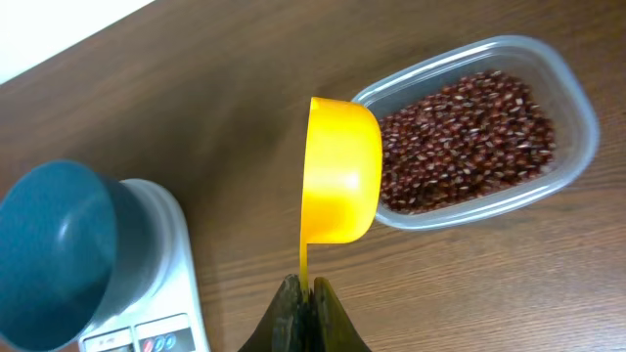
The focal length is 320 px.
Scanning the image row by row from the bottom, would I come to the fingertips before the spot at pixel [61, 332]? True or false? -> False
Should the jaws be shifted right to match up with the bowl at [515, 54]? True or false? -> True
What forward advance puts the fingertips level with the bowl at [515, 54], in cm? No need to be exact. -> ~17 cm
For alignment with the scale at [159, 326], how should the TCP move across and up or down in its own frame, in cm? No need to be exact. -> 16 cm left, 20 cm down
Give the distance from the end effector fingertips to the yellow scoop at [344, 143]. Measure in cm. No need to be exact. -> ~5 cm
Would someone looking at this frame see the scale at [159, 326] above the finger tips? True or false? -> False
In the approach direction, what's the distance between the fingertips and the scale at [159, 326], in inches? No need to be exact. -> ~6 in
